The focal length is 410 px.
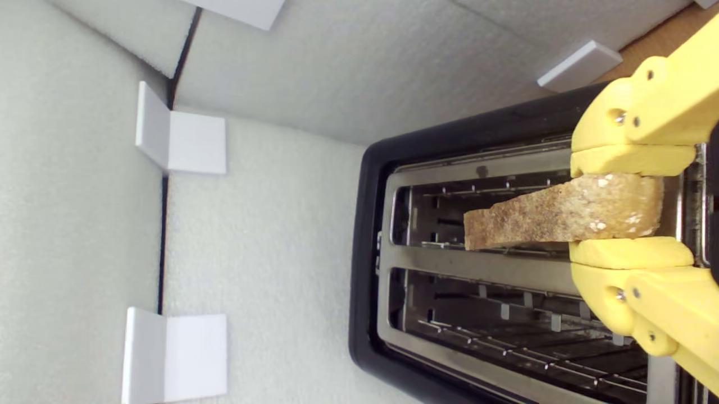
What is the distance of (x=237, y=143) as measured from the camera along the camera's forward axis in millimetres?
423

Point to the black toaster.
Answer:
(371, 224)

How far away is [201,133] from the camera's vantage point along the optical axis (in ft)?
1.31

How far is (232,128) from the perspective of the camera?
0.43 meters
